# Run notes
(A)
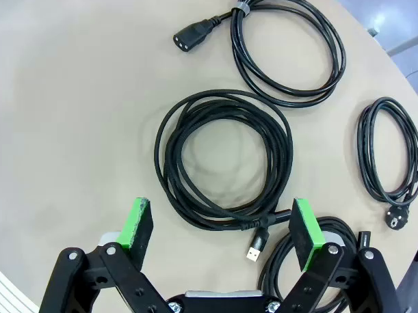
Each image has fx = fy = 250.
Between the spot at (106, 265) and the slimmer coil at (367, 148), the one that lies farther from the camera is the slimmer coil at (367, 148).
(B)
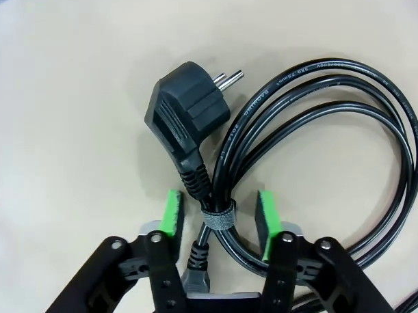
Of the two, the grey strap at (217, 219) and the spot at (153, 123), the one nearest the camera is the spot at (153, 123).
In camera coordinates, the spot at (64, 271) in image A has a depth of 8.0 cm.
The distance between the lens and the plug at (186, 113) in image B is 10.8 cm.
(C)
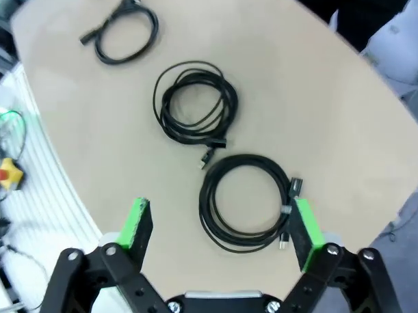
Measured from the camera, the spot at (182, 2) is 47.5 cm away.
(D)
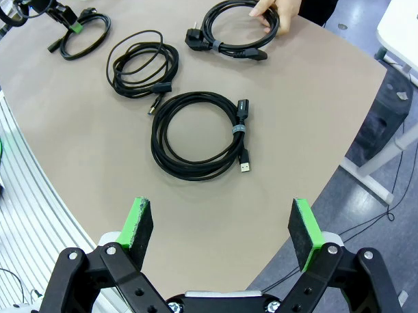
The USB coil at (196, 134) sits 39.1 cm from the camera.
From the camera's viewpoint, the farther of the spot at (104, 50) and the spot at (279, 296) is the spot at (279, 296).
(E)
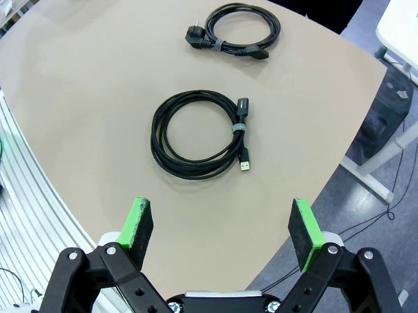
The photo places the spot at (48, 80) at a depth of 49.9 cm.
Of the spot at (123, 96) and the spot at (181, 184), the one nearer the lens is the spot at (181, 184).
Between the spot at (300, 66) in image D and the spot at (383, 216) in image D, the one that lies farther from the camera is the spot at (383, 216) in image D.
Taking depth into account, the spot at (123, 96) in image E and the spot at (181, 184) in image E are 21.0 cm apart.
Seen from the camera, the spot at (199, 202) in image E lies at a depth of 35.2 cm.
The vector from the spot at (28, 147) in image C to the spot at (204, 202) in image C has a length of 65.0 cm.
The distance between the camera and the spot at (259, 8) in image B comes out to 12.2 cm.
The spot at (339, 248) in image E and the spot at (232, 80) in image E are 37.0 cm apart.
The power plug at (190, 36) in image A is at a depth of 24.1 cm.
